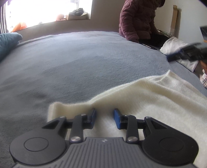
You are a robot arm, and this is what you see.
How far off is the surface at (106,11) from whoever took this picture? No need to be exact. 134 centimetres, roughly.
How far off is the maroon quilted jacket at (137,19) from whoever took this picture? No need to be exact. 72 centimetres, roughly.
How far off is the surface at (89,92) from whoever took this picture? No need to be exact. 21 centimetres, roughly.
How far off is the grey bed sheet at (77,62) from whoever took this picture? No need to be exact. 31 centimetres, roughly.
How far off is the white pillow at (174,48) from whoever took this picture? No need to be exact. 53 centimetres, roughly.
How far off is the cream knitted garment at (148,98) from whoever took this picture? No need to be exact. 18 centimetres, roughly.
